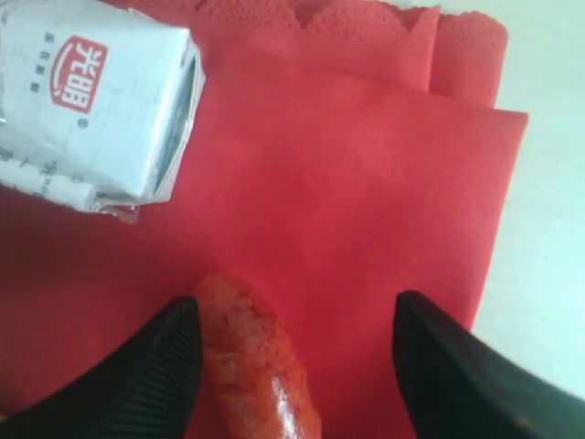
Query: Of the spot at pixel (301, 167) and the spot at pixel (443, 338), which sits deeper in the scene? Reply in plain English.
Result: That's the spot at pixel (301, 167).
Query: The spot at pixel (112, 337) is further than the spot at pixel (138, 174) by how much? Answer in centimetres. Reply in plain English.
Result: About 4.2cm further away.
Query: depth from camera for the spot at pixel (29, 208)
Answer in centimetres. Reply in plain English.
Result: About 14.8cm from the camera.
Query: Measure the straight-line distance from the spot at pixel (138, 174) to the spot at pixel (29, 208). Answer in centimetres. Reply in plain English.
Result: ~6.3cm
